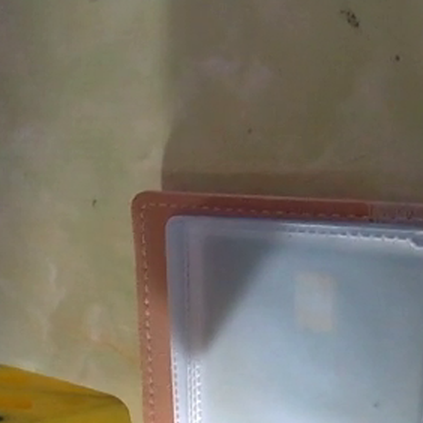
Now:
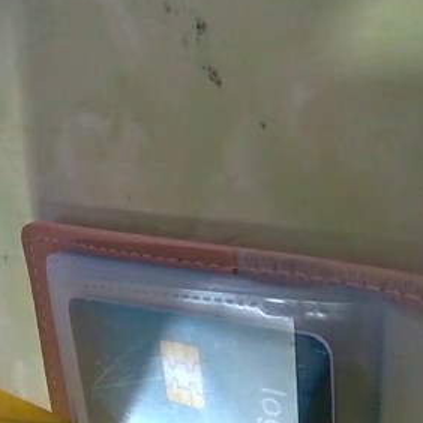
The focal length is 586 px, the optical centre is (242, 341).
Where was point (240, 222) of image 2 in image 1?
[366, 145]
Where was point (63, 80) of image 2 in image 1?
[189, 29]
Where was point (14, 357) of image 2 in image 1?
[89, 302]
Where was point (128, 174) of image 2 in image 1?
[250, 110]
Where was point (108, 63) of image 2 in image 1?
[241, 12]
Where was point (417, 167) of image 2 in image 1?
out of view
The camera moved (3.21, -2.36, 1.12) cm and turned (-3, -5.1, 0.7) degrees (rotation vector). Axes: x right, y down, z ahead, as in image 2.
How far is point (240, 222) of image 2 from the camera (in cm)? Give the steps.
In image 1: (366, 145)
Lens distortion: small
With the camera's turn undone = (366, 145) rotated by (3, 5.1, -0.7) degrees = (422, 103)
Parallax in x = 422 - 240 = 182 px
Pixels from centre = 422 - 242 = 180 px
Depth = (focal length × move right - pixels from centre × move ahead) / parallax = (586 × 3.21 - 180 × 1.12) / 182 = (1881.06 - 201.6) / 182 = 1679.46 / 182 = 9.2 cm
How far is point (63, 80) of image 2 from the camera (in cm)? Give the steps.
In image 1: (189, 29)
Lens distortion: small
With the camera's turn undone = (189, 29) rotated by (3, 5.1, -0.7) degrees = (236, -10)
Parallax in x = 236 - 63 = 173 px
Pixels from centre = 236 - 242 = -6 px
Depth = (focal length × move right - pixels from centre × move ahead) / parallax = (586 × 3.21 - (-6) × 1.12) / 173 = (1881.06 - (-6.72)) / 173 = 1887.78 / 173 = 10.9 cm
